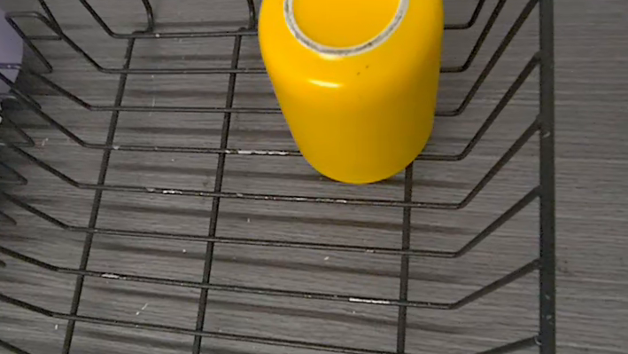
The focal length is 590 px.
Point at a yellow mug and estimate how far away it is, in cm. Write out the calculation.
Position in the image: (351, 8)
Opposite edges: (259, 35), (440, 50)
Size in pixels = sqrt((440 - 259)**2 + (50 - 35)**2) = 182 px
Actual size ~ 7.7 cm
Distance from the camera = focal length * actual size / size in pixels = 590 * 7.7 / 182 = 25.0 cm
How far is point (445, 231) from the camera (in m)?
0.335
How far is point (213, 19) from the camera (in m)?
0.411
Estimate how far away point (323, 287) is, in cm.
34.0
